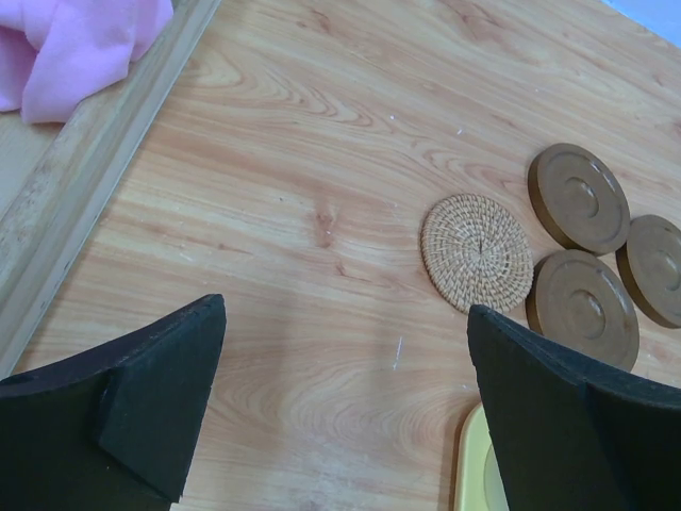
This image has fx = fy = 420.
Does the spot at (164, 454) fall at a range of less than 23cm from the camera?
yep
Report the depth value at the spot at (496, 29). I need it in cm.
42.1
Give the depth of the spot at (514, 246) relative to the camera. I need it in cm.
33.0
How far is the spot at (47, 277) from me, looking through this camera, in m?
0.194
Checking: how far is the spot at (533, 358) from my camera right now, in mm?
96
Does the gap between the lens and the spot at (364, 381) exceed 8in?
yep
